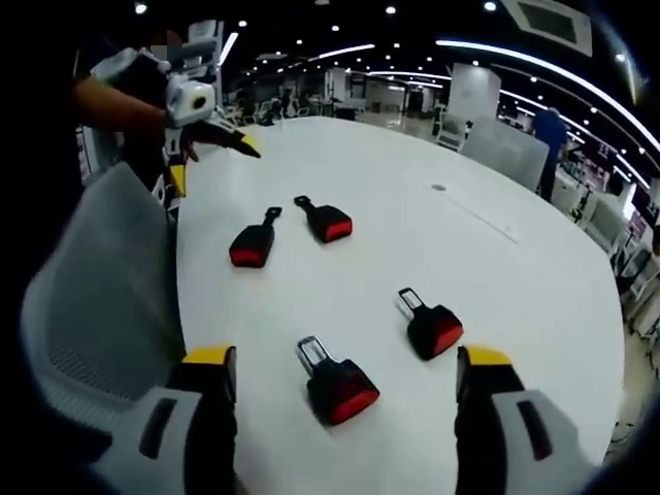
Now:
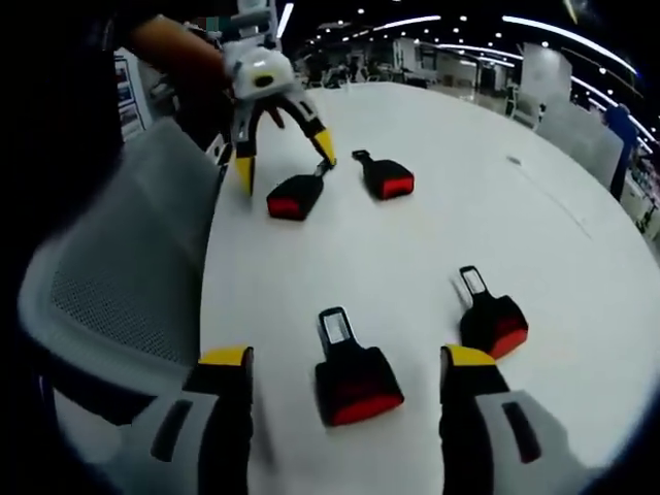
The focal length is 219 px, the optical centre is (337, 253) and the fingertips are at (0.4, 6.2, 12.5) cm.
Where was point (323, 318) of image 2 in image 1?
[301, 346]
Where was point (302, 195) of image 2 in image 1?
[260, 246]
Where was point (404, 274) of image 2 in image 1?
[355, 302]
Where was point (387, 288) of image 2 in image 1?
[343, 315]
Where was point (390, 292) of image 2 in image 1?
[347, 318]
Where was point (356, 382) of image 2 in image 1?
[343, 386]
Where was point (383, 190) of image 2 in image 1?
[326, 234]
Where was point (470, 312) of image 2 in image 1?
[413, 323]
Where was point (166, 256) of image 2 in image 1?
[134, 310]
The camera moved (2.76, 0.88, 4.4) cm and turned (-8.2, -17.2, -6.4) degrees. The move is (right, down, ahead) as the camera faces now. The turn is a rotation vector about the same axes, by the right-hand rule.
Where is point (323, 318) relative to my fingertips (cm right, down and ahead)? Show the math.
Match in image 1: (301, 346)
Lens distortion: too large to triangulate
Depth: about 16.6 cm
Right of the camera: about -1.1 cm
Down from the camera: about 5.1 cm
From the fingertips = (right, down, depth) - fingertips = (-1.1, 5.1, 16.6) - (0.4, 6.2, 12.5) = (-1.5, -1.1, 4.1) cm
Is that point where the fingertips would close? no
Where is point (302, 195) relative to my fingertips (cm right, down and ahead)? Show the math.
Match in image 1: (260, 246)
Lens distortion: too large to triangulate
Depth: about 24.1 cm
Right of the camera: about -4.0 cm
Down from the camera: about -6.6 cm
From the fingertips = (right, down, depth) - fingertips = (-4.0, -6.6, 24.1) - (0.4, 6.2, 12.5) = (-4.4, -12.8, 11.6) cm
Is that point where the fingertips would close? no
